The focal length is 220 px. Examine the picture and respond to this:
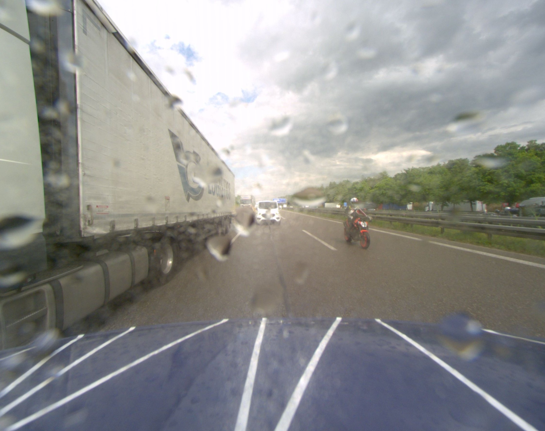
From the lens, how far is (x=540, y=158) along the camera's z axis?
35.5m

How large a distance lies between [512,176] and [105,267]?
161ft

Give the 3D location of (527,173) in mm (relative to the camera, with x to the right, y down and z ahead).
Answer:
(37548, -6288, 33718)

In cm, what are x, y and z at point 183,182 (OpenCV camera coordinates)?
(-224, -83, 535)

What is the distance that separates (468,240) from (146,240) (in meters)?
10.4

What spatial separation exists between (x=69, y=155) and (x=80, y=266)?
4.79 ft

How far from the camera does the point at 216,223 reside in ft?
31.6

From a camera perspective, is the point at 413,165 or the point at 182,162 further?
the point at 413,165

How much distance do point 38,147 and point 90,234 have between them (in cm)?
99

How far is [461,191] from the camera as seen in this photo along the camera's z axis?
165 ft

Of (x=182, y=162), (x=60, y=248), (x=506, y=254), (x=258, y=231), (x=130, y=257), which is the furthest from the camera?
(x=258, y=231)

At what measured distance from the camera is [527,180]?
112 feet

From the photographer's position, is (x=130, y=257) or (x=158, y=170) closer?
(x=130, y=257)

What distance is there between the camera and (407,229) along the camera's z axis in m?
11.7

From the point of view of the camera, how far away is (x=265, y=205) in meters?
22.0

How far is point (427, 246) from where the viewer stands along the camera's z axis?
8157 millimetres

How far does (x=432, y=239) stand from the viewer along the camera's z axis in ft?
31.6

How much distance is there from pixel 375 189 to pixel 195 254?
69329 mm

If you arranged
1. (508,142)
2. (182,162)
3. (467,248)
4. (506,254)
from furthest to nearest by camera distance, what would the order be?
(508,142) → (467,248) → (506,254) → (182,162)

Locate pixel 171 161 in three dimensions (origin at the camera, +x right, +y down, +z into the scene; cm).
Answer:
(-221, -117, 466)

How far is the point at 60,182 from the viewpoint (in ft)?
6.99

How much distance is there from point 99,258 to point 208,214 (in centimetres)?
431

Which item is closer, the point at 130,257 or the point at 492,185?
the point at 130,257
